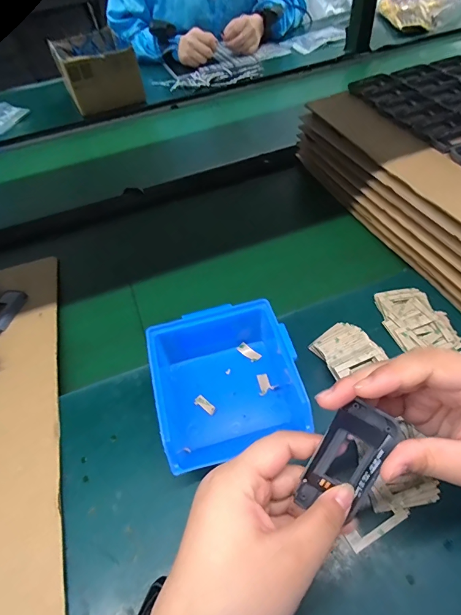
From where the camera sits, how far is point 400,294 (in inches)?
16.48

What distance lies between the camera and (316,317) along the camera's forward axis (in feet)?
1.379

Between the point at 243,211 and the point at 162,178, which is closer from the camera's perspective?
the point at 243,211

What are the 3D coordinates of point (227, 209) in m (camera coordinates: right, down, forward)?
(-0.004, -0.173, 0.663)

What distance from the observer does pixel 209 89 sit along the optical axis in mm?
864

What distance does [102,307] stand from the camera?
0.464 m

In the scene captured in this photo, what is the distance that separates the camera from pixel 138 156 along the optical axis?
0.781 metres

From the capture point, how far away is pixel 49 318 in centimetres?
45.1

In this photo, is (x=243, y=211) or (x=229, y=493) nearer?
(x=229, y=493)

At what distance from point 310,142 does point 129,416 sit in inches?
19.15

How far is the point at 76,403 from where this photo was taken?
37.0 centimetres

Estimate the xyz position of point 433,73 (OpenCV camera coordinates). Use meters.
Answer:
(0.332, -0.380, 0.611)

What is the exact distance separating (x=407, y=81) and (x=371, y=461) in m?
0.636

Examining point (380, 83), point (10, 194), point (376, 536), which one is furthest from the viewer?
point (10, 194)

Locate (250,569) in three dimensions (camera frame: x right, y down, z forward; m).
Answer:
(0.010, 0.127, 0.170)

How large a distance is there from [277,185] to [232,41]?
57.2 cm

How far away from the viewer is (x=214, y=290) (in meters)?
0.490

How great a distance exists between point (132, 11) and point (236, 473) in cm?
123.7

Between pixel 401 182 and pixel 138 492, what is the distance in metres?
0.445

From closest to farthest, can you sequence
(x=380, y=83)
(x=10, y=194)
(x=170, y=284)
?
(x=170, y=284) → (x=380, y=83) → (x=10, y=194)

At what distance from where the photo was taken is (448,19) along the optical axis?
1069 millimetres

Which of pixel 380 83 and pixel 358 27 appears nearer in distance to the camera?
pixel 380 83

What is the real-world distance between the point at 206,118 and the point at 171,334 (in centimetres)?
64.6
